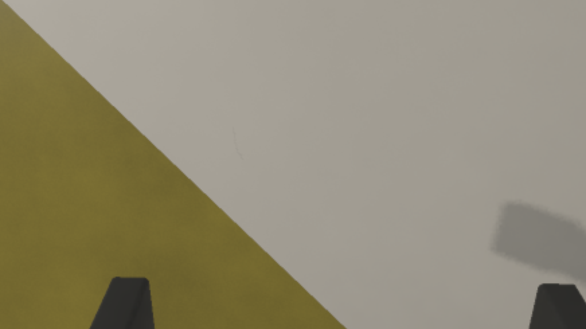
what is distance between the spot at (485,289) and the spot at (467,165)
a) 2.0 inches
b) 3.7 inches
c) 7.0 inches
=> a
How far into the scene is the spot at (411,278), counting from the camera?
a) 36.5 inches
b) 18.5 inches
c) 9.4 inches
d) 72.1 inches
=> c
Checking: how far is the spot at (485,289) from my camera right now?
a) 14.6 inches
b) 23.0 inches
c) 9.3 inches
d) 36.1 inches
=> c
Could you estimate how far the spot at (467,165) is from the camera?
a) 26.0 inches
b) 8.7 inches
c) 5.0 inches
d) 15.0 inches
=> b
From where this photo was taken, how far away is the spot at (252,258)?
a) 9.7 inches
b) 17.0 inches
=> a
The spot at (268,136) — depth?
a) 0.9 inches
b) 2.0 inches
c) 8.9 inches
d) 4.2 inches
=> c
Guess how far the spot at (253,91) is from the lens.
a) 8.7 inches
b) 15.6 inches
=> a
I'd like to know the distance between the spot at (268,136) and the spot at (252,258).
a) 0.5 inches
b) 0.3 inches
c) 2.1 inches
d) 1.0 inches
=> c
